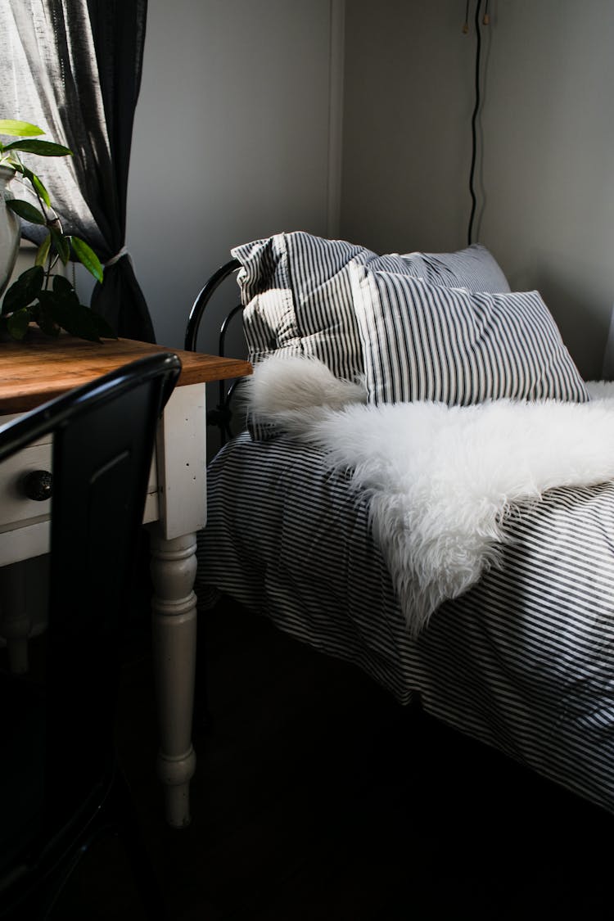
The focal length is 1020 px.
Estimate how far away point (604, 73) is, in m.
2.635
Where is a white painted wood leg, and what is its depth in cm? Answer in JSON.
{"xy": [176, 665], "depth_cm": 188.8}
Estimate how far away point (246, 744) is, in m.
2.187
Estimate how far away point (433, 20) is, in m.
2.956
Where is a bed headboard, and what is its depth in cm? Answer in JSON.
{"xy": [192, 338], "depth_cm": 242.7}
